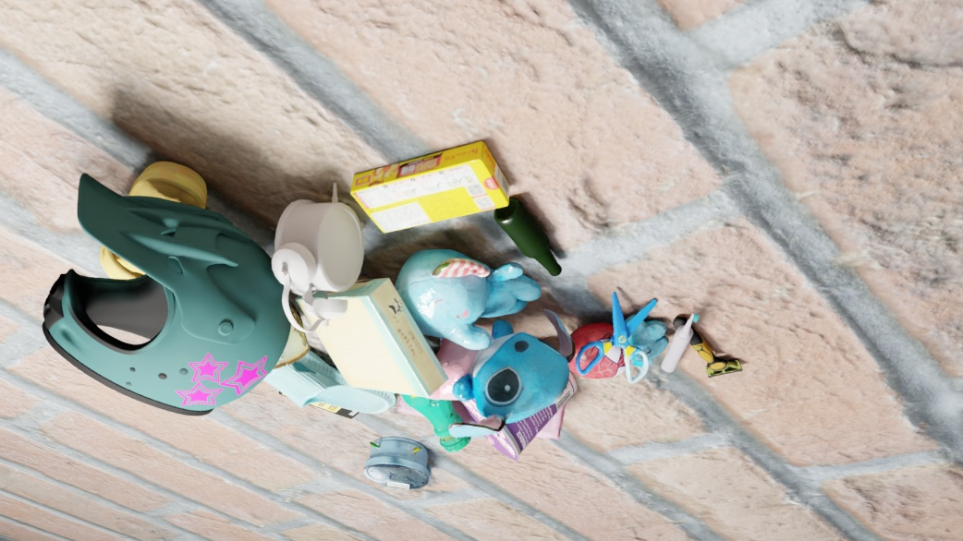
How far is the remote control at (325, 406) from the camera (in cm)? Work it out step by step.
Edges: (283, 395), (358, 413)
Actual span across the line of sight ≈ 12.5 cm
Apparent span = √((358 - 283)² + (413 - 395)²) = 77 px
Focal length ≈ 850 px
Depth = focal length × actual span / apparent span = 850 × 12.5 / 77 = 138.0 cm
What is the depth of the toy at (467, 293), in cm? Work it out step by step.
Edges: (399, 270), (537, 298)
Actual span across the line of sight ≈ 16.5 cm
Apparent span = √((537 - 399)² + (298 - 270)²) = 141 px
Depth = focal length × actual span / apparent span = 850 × 16.5 / 141 = 99.5 cm
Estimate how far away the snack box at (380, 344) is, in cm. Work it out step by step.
Edges: (355, 283), (425, 397)
Actual span across the line of sight ≈ 16.2 cm
Apparent span = √((425 - 355)² + (397 - 283)²) = 134 px
Depth = focal length × actual span / apparent span = 850 × 16.2 / 134 = 102.8 cm
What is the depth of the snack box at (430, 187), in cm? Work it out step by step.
Edges: (362, 208), (502, 171)
Actual span across the line of sight ≈ 15.1 cm
Apparent span = √((502 - 362)² + (208 - 171)²) = 145 px
Depth = focal length × actual span / apparent span = 850 × 15.1 / 145 = 88.5 cm
